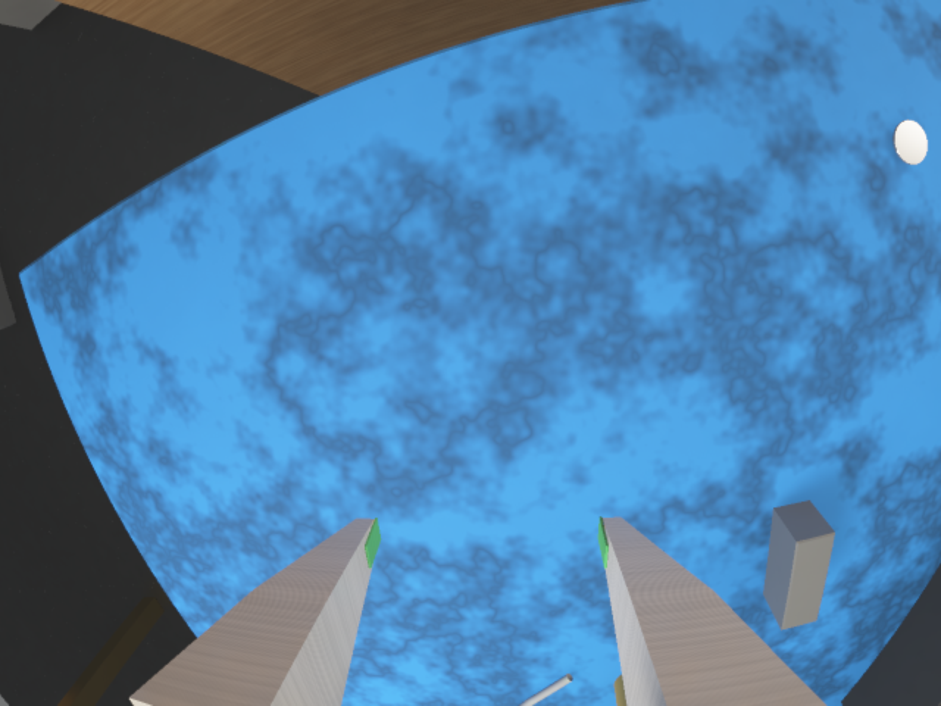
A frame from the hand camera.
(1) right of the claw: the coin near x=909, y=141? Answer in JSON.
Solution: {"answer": true}
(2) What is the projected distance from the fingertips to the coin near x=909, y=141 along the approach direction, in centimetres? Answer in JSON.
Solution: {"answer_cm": 8.5}
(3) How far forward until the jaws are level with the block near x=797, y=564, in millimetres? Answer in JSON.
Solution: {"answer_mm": 51}
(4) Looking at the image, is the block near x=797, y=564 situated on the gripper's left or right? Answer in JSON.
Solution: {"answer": "right"}
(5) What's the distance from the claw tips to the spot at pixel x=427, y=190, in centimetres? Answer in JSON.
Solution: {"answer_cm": 13.6}
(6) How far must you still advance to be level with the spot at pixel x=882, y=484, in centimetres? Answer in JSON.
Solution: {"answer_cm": 8.2}
